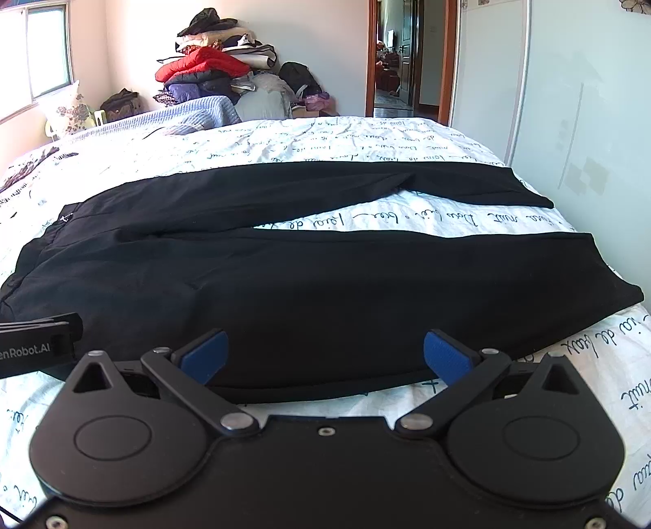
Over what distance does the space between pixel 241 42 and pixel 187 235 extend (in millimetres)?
2206

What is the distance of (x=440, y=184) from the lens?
0.371m

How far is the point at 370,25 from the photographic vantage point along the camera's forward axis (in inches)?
77.83

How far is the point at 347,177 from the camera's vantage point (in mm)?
392

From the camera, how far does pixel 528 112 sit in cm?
70.0

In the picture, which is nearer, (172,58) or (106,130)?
(106,130)

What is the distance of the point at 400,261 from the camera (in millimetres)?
255

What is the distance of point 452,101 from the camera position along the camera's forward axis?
1406 mm

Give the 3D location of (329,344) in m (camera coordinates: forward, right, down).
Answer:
(0.190, 0.001, 0.052)

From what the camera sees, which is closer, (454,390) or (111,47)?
(454,390)

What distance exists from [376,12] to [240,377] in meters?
2.824

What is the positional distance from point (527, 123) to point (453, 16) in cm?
96.1

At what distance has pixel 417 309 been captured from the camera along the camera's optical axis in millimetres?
212

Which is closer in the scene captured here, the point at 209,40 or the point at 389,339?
the point at 389,339

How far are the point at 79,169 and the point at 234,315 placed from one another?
0.795m

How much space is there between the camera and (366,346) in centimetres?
18.9

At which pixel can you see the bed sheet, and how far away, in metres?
[285, 138], 0.595 metres

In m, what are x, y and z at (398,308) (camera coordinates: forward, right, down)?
(0.213, 0.051, 0.033)
